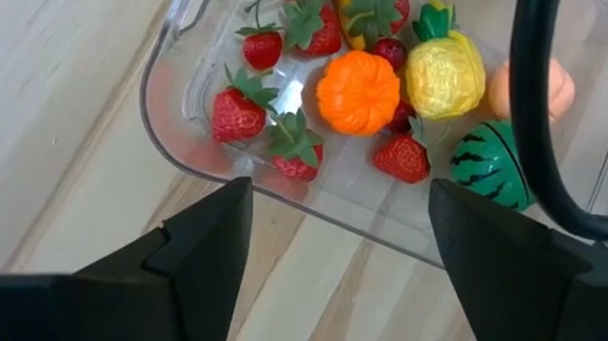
Working up from the photo's lower edge, would the striped green watermelon be met later than the knobbly yellow pineapple?
A) no
B) yes
A
Does dragging the knobbly yellow pineapple leftward take it away from the middle of the image?
A) no
B) yes
A
